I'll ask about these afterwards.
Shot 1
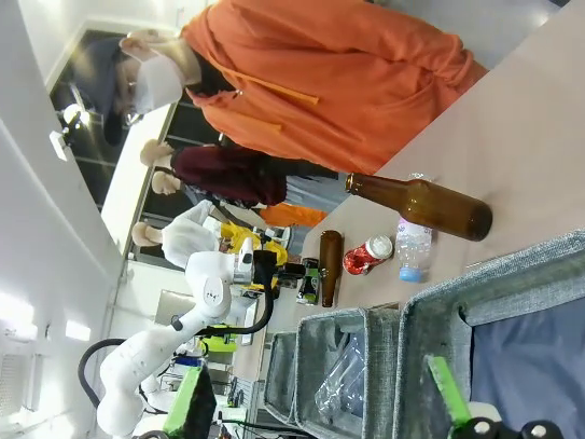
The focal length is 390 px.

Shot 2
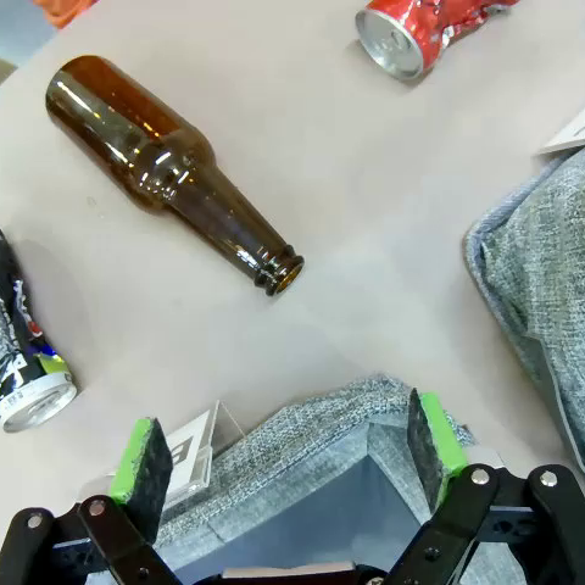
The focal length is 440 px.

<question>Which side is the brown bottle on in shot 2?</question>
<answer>left</answer>
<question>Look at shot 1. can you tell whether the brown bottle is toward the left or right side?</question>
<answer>right</answer>
